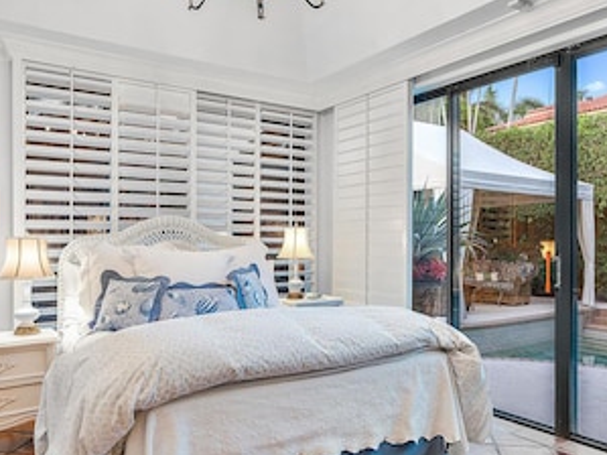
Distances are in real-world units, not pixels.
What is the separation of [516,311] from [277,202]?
228 centimetres

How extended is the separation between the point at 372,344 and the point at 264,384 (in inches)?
20.6

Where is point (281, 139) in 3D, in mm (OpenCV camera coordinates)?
(-191, -786, 5062)

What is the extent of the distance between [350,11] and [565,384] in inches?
116

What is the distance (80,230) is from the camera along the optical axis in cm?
406

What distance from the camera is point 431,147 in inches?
168

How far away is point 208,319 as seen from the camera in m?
2.41

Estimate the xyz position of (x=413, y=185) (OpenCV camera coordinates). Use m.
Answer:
(0.86, -0.31, 4.31)

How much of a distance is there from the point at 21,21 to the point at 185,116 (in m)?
1.30

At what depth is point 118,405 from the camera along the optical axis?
1.82 metres

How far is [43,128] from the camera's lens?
398 centimetres

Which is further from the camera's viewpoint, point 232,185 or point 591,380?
point 232,185

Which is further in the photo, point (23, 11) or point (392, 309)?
point (23, 11)

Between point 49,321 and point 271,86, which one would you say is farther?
point 271,86

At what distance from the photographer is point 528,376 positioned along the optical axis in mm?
3632

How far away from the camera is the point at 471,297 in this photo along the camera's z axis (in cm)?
398

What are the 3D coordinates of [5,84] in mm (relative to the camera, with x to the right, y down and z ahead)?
(-2038, -971, 3927)

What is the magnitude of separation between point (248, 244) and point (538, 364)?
7.30 feet

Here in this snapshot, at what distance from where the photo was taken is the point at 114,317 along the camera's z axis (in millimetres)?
3040

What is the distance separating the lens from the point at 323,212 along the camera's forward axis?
204 inches

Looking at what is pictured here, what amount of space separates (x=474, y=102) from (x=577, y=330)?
5.75ft

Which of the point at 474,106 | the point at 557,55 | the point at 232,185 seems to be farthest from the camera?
the point at 232,185

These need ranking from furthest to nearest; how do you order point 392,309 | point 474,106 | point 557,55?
point 474,106
point 557,55
point 392,309
